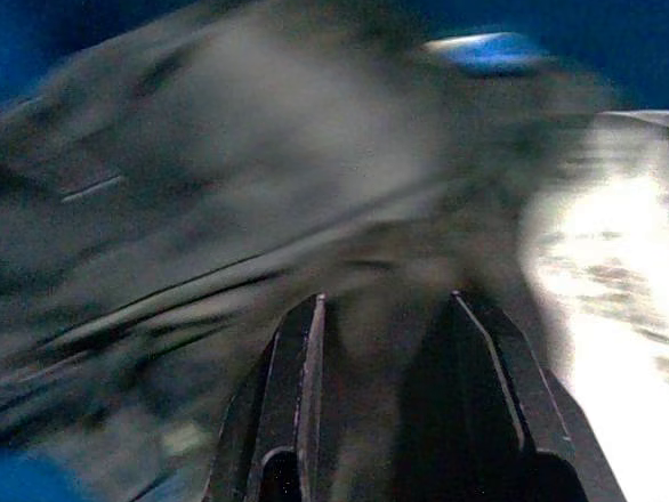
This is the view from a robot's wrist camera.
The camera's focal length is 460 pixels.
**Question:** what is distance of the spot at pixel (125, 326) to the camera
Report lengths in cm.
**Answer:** 13.8 centimeters

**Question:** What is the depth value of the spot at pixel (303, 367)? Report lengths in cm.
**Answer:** 8.0 centimeters

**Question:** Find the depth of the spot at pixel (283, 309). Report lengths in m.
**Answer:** 0.119 meters

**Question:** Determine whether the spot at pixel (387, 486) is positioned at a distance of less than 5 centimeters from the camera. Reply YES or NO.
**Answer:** NO

